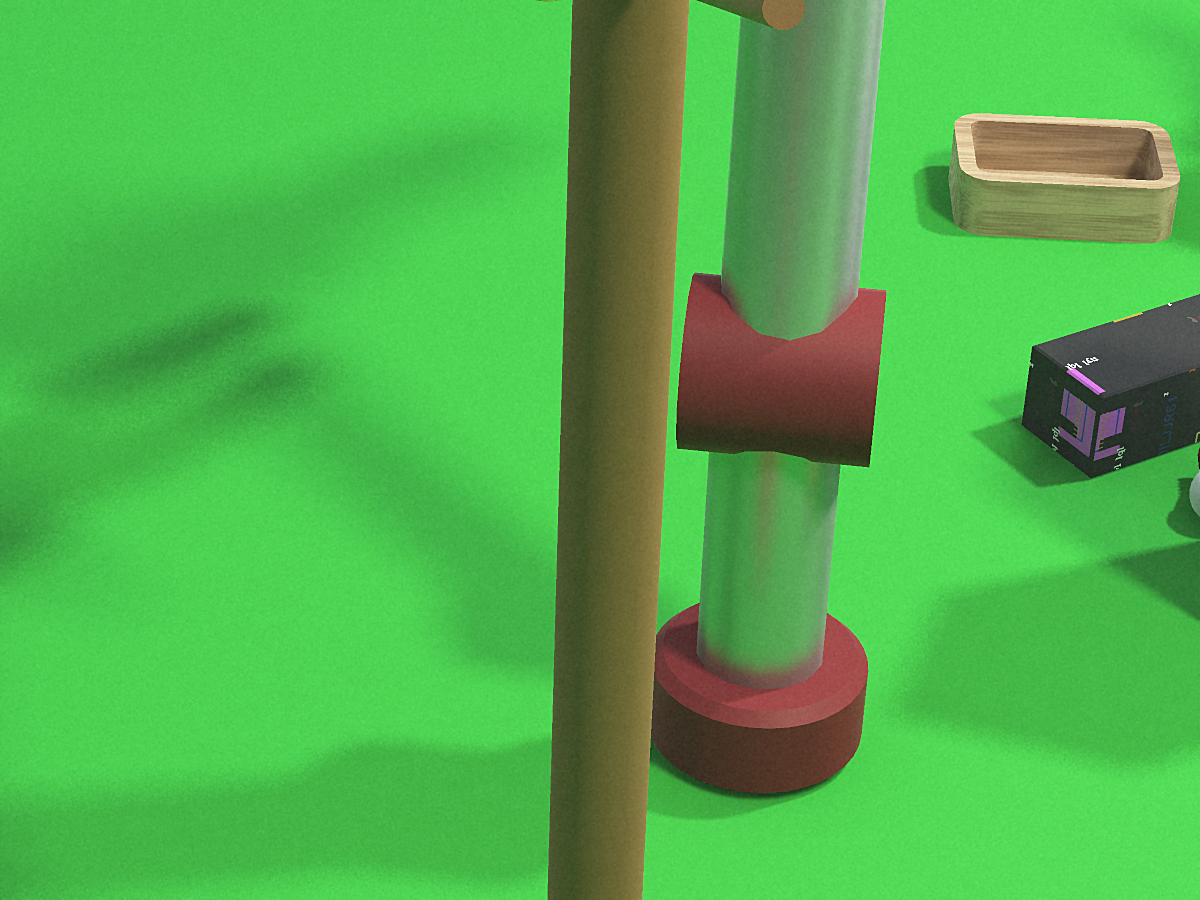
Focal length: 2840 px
**Whats the length of the tray
In m, please. Digits only.**
0.10

**how far away is the tray from the camera in this shot
In m, please. Digits only.**
1.25

